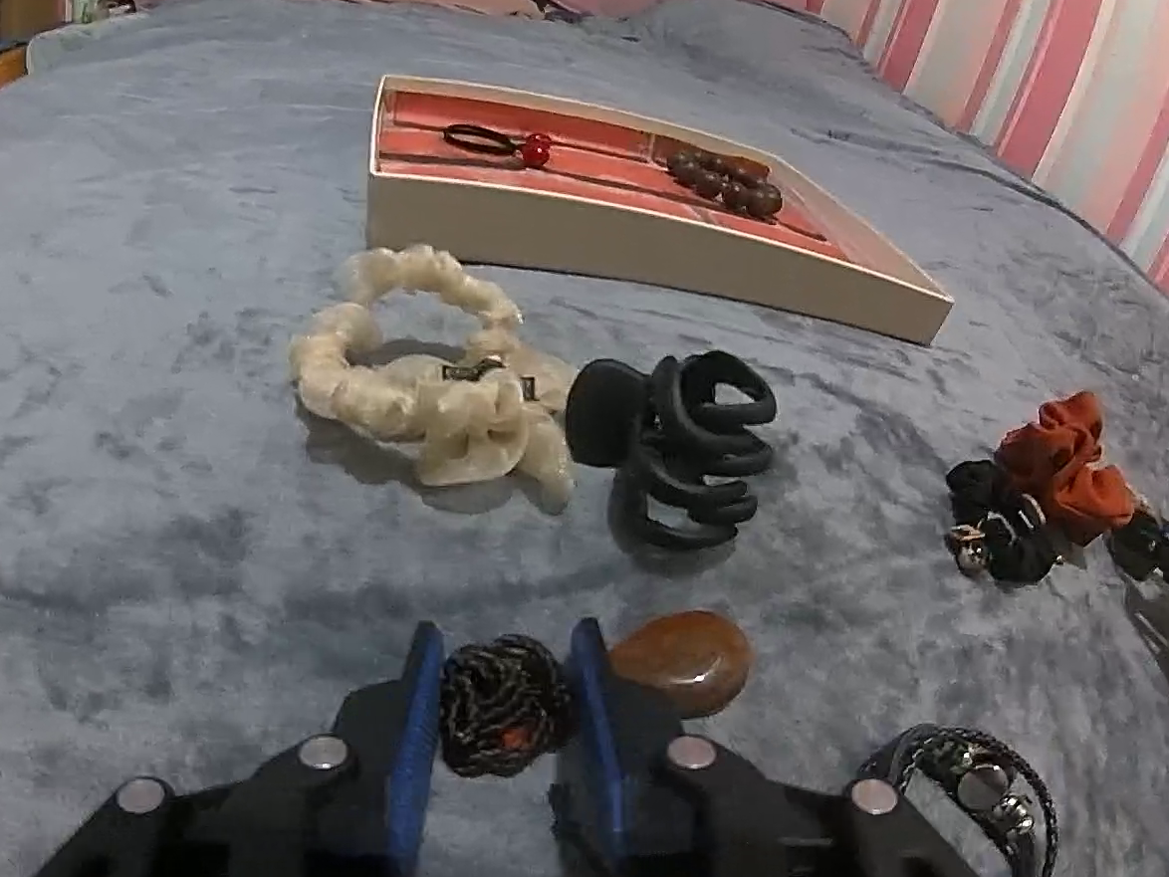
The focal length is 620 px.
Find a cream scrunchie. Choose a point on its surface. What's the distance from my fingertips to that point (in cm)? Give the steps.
Where the fingertips would meet: at (502, 637), depth: about 13.1 cm
Cream scrunchie: at (482, 428), depth: about 15.0 cm
Forward = object depth - fingertip depth = 15.0 - 13.1 = 1.9 cm
Right of the fingertips: about -0.5 cm
Down from the fingertips: about -4.7 cm
Distance = sqrt(forward^2 + right^2 + down^2) = sqrt(1.9^2 + (-0.5)^2 + (-4.7)^2) = 5.1 cm
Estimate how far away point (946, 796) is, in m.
0.11
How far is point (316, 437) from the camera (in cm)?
15.9
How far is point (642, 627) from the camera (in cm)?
13.5
